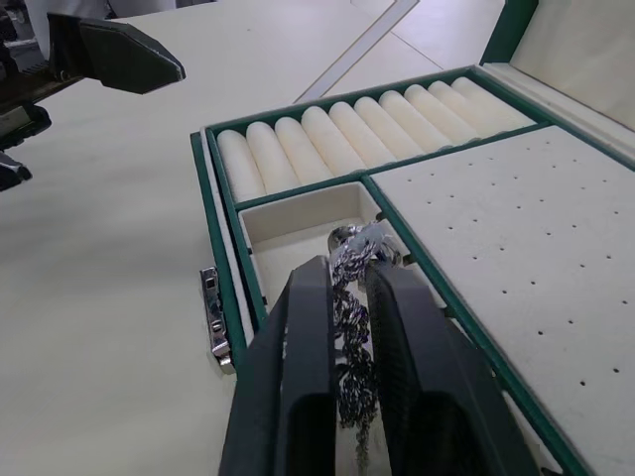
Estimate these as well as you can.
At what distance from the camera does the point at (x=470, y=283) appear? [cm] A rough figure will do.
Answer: The camera is 12 centimetres from the point at (x=470, y=283).
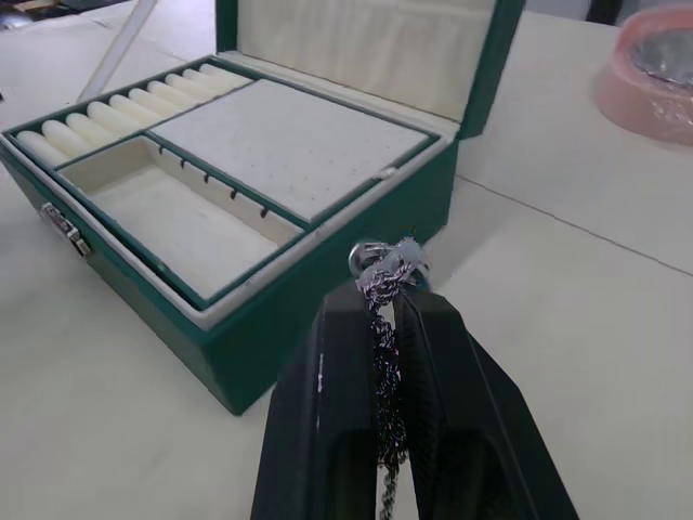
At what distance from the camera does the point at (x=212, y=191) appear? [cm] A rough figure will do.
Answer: The camera is 22 centimetres from the point at (x=212, y=191).
